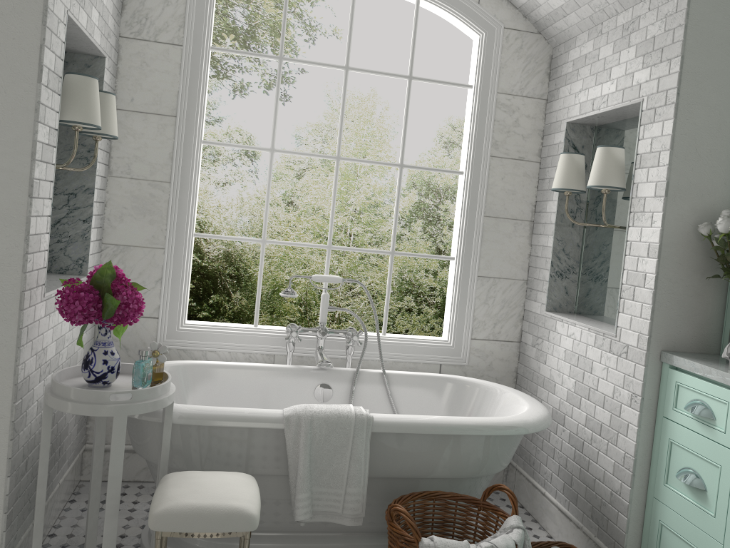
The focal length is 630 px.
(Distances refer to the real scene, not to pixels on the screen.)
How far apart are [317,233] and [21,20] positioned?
21.7 feet

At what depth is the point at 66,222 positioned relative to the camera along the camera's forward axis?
3124mm

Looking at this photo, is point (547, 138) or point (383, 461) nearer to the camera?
point (383, 461)

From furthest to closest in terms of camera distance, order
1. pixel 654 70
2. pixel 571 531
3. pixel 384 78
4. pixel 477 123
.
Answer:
pixel 384 78 > pixel 477 123 > pixel 571 531 > pixel 654 70

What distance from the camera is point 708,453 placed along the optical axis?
7.98ft

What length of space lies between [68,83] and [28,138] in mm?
431

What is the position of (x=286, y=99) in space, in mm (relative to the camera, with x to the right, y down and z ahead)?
(-1071, -2008, 8587)

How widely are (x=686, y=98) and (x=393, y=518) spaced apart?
2106mm

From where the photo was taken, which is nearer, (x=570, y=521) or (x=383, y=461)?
(x=383, y=461)

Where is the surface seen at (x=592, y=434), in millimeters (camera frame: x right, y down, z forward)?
(1106, 909, 3078)

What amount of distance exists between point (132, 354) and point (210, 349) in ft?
1.37

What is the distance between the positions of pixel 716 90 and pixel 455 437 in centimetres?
188

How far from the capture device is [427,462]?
2.76 m

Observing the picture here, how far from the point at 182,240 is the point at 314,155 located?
0.88 meters

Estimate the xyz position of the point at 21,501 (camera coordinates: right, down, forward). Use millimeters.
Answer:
(-1319, 972, 2422)

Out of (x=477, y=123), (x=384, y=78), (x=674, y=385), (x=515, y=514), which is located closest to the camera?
(x=515, y=514)

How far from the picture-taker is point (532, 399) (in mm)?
3220

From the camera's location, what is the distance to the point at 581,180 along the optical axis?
3372 mm

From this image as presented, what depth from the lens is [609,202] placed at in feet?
11.3

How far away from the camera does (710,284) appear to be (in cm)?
277

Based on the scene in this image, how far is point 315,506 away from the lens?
2.55 m

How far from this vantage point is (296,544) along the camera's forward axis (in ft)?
9.19

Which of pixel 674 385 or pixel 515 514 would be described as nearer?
pixel 515 514
